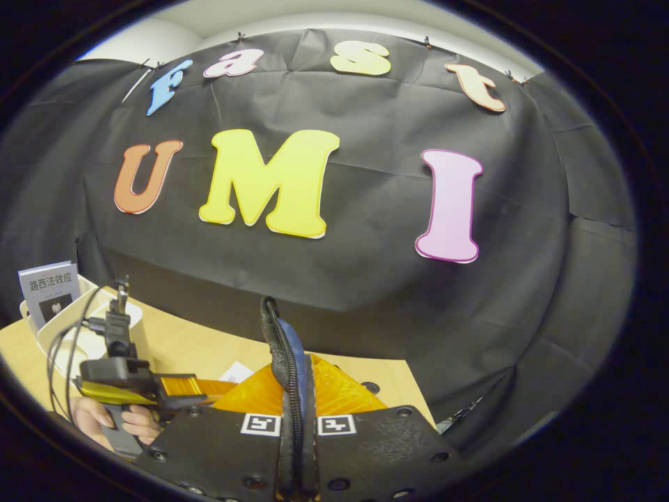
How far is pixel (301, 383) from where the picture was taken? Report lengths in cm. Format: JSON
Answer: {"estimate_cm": 8.8}
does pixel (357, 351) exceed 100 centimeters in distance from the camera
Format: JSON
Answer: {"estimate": false}
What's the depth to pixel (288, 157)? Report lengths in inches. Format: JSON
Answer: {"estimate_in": 21.2}
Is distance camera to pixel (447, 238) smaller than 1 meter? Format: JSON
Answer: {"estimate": true}
